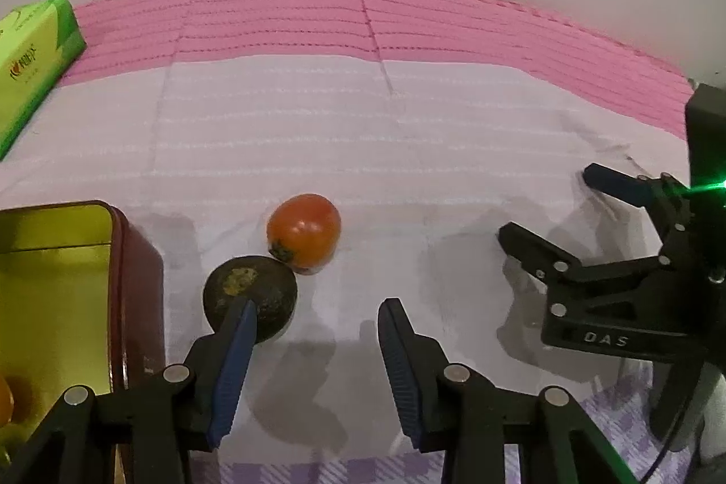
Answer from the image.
What would you say the width of the orange-red tomato located at x=303, y=227 is? 3.2 cm
Give me the range from the camera to the orange-red tomato located at x=303, y=227. 14.8 cm
what depth is the dark round fruit located at x=265, y=281 at 13.9 cm
